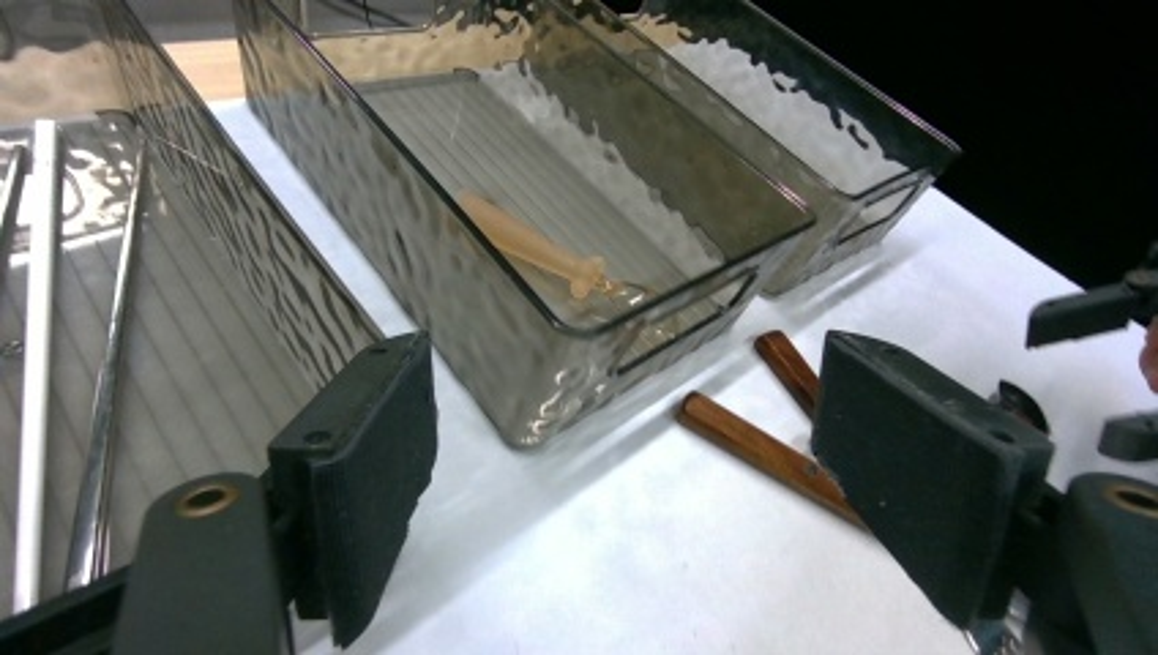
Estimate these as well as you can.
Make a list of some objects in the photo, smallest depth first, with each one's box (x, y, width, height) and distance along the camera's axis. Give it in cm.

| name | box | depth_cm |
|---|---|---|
| silver metal utensil | [66, 142, 81, 448] | 16.6 |
| clear gray plastic bin | [0, 0, 382, 617] | 22.9 |
| white stick | [14, 120, 46, 491] | 24.2 |
| brown wooden handle utensil | [677, 393, 186, 134] | 25.8 |
| brown wooden handle utensil | [754, 330, 65, 88] | 30.0 |
| light wooden handle utensil | [459, 191, 150, 109] | 30.5 |
| clear gray plastic bin | [235, 0, 579, 448] | 38.9 |
| clear gray plastic bin | [568, 0, 391, 295] | 41.9 |

